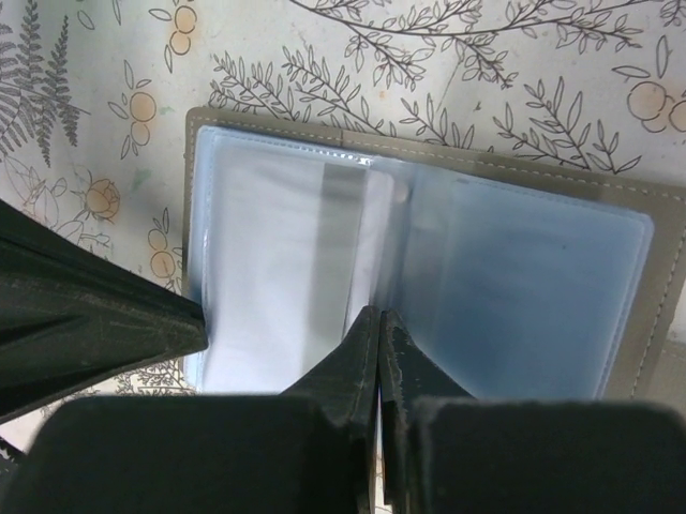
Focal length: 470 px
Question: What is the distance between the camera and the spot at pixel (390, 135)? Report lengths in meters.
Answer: 0.143 m

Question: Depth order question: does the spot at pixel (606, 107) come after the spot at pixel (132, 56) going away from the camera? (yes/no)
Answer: no

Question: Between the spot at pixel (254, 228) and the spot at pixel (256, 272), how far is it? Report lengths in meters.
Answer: 0.015 m

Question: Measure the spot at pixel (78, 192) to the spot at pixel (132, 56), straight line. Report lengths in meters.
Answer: 0.063 m

